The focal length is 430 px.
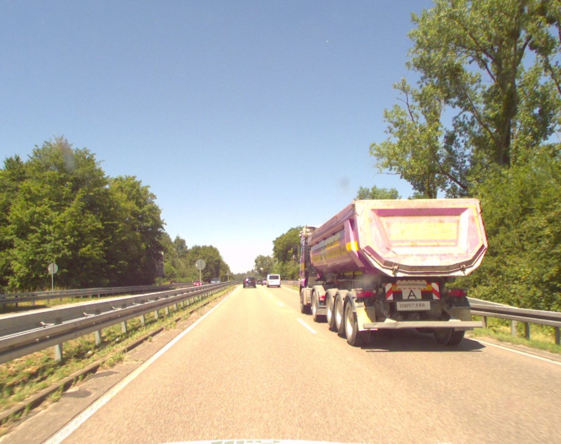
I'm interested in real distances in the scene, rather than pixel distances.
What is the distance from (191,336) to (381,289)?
4.99m

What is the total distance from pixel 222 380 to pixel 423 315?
230 inches

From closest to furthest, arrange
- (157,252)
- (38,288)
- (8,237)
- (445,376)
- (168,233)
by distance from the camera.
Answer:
1. (445,376)
2. (38,288)
3. (8,237)
4. (168,233)
5. (157,252)

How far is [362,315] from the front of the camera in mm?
8692

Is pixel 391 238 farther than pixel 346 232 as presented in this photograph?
No

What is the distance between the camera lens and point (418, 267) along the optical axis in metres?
7.71

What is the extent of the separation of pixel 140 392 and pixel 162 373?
3.91ft

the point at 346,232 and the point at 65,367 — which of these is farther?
the point at 346,232

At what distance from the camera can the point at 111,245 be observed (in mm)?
44481

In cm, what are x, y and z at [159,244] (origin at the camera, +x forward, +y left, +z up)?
(6781, 1968, -354)

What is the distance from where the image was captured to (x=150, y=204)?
202 ft

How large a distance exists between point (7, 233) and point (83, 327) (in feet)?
116

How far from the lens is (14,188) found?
35619 mm

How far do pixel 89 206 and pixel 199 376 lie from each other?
43175 millimetres

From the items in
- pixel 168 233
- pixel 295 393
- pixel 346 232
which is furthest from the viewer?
pixel 168 233

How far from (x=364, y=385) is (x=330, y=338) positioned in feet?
15.2

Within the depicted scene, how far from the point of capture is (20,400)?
181 inches

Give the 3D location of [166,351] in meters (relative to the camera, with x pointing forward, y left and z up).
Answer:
(8.76, 2.46, -2.70)

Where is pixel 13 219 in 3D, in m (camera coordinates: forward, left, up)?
(34.49, 22.43, 0.27)

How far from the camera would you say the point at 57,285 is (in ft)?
117

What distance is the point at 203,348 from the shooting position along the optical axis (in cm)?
898

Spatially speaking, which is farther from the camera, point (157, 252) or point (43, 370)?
point (157, 252)

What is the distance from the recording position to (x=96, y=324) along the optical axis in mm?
8305
